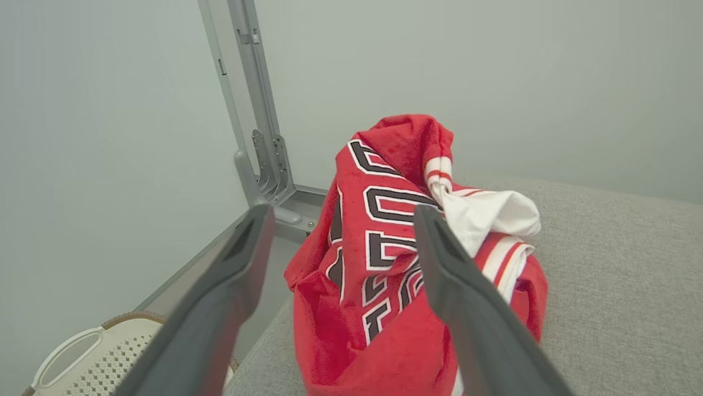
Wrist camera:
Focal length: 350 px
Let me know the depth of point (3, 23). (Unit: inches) 15.6
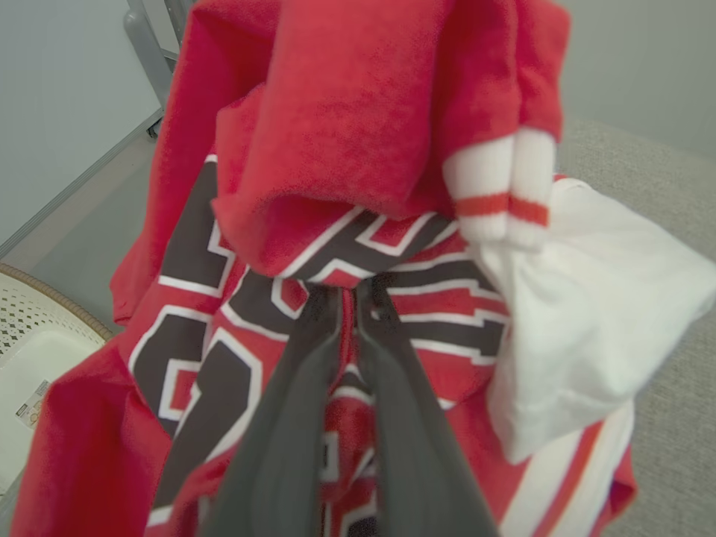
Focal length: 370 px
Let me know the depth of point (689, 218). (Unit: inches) 8.5
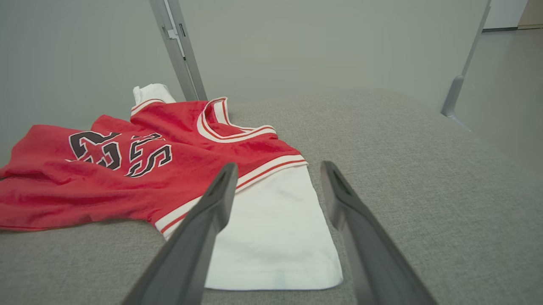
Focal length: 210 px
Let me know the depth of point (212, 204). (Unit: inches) 3.1
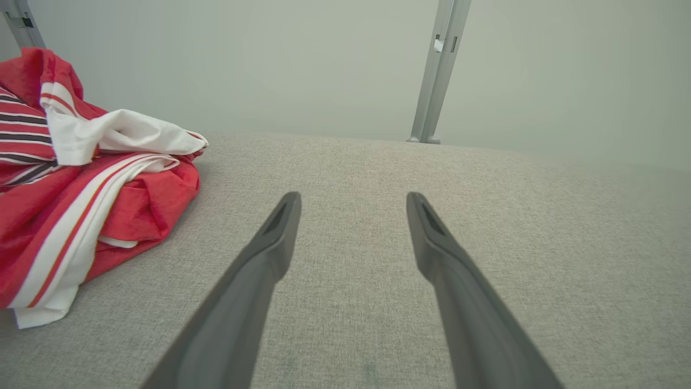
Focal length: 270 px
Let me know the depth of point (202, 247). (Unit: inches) 8.9
